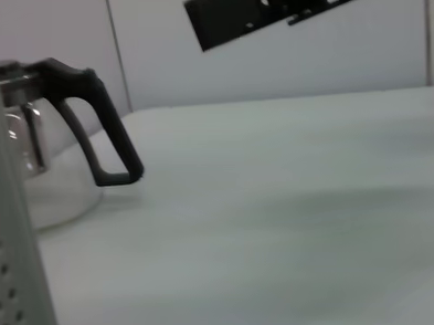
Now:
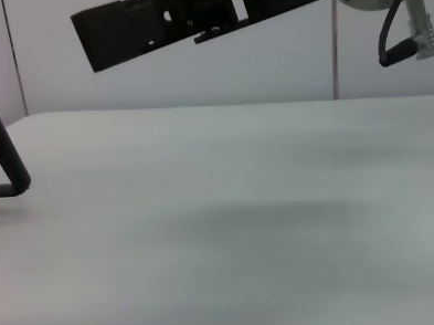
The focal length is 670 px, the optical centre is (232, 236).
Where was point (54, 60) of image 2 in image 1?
[157, 60]
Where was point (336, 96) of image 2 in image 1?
[428, 83]
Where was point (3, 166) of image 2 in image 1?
[121, 155]
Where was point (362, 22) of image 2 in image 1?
out of view
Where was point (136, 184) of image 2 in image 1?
[236, 171]
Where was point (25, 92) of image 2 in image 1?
[130, 91]
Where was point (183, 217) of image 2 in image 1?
[282, 200]
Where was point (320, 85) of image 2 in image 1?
[413, 73]
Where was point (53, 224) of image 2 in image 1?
[164, 209]
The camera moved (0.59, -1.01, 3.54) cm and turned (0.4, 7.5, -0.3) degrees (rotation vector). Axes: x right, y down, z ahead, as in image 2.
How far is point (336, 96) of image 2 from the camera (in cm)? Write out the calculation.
Same point in image 1: (428, 83)
Lens distortion: small
With the camera's turn undone = (428, 83) rotated by (-0.4, -7.5, 0.3) degrees = (336, 93)
Disparity in y = 93 - 96 = -3 px, too small to triangulate
Depth ≈ 78.3 cm
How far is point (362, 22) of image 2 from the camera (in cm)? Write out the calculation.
Same point in image 1: out of view, so can't triangulate
Depth ≈ 74.8 cm
